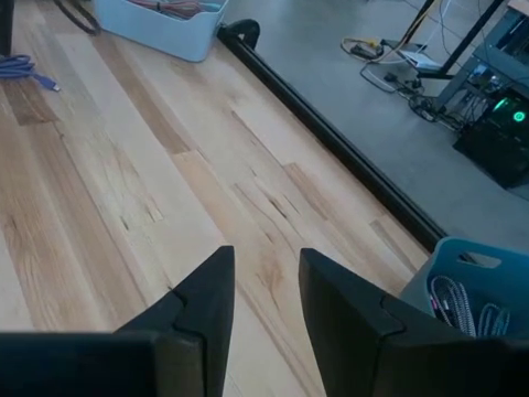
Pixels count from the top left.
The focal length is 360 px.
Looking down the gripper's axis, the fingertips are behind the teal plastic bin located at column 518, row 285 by 21.3 centimetres.
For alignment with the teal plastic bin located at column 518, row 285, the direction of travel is right.
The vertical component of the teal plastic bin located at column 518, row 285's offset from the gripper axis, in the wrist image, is 15.1 centimetres down.
